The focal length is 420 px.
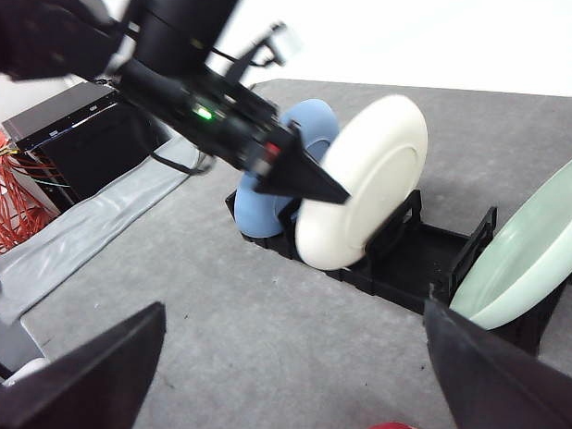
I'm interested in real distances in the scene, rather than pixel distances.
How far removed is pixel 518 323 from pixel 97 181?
5.536ft

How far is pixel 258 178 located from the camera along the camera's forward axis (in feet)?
1.111

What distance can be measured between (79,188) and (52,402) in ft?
5.857

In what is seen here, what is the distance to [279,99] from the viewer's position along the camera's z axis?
1.011 meters

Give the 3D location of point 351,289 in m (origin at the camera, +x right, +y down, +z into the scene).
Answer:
(0.078, 0.090, 0.495)

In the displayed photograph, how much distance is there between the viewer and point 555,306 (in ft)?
1.299

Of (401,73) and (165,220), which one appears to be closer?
(165,220)

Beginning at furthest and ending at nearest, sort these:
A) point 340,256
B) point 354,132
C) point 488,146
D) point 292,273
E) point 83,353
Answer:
point 488,146 → point 292,273 → point 340,256 → point 354,132 → point 83,353

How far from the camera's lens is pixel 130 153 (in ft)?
5.839

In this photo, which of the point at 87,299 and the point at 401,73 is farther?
the point at 401,73

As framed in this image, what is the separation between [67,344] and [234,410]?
292 mm

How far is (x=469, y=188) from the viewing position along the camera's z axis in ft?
1.864

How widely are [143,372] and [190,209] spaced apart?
2.160 ft

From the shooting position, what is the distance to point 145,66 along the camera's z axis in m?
0.299

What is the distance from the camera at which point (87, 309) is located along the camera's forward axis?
0.623m

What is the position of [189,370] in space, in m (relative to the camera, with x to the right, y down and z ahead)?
(-0.110, 0.177, 0.480)

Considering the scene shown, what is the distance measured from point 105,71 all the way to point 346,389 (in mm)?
343

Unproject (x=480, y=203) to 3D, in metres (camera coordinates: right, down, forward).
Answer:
(0.252, -0.014, 0.538)

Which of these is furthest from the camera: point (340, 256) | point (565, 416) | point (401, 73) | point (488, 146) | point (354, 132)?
point (401, 73)

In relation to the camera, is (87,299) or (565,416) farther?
(87,299)

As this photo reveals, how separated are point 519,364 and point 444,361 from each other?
2.5cm

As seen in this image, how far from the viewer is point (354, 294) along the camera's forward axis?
48.8 cm

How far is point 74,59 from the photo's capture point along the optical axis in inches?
10.93
